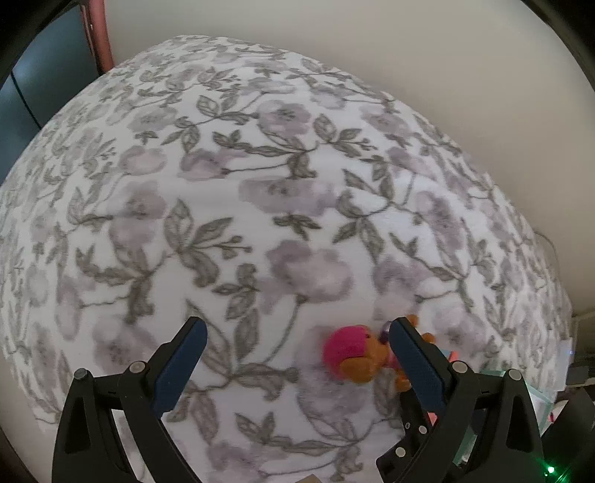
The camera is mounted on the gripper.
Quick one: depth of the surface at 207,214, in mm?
176mm

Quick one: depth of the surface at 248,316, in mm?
159mm

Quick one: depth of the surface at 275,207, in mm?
184mm

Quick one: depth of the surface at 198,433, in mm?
122mm

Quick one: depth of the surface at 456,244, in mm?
206mm

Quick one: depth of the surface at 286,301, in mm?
166mm

